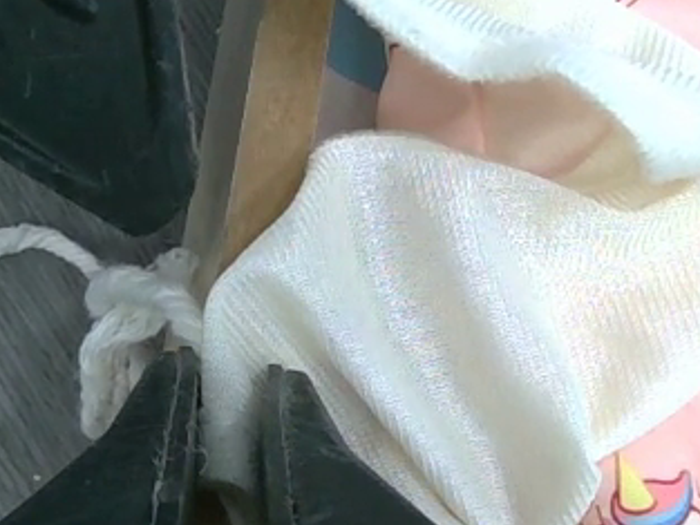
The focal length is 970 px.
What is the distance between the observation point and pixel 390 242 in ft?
0.47

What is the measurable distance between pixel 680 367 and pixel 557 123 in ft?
0.13

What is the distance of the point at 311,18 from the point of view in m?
0.16

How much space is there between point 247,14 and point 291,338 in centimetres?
6.0

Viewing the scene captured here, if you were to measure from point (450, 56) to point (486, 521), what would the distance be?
0.07m

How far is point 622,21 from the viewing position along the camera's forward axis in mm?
160

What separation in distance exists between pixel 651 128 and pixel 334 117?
0.06m

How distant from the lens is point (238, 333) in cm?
13.9

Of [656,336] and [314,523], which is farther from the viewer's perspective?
[656,336]

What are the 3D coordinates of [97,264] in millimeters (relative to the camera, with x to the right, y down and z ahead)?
(-71, 1, 263)

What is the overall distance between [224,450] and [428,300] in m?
0.04

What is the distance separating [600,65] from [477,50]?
0.02 m

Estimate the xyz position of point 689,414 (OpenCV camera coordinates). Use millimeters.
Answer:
(53, 24, 159)

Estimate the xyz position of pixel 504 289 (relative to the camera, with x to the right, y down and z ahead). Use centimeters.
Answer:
(2.2, 0.4, 14.4)

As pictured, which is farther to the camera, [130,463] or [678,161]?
[678,161]

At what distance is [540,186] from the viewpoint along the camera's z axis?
14.8cm

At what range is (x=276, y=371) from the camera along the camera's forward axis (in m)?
0.14

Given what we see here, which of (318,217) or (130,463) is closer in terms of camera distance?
(130,463)

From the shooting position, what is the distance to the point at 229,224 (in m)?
0.15

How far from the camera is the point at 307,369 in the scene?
14.0 centimetres

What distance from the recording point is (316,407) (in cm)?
12.2
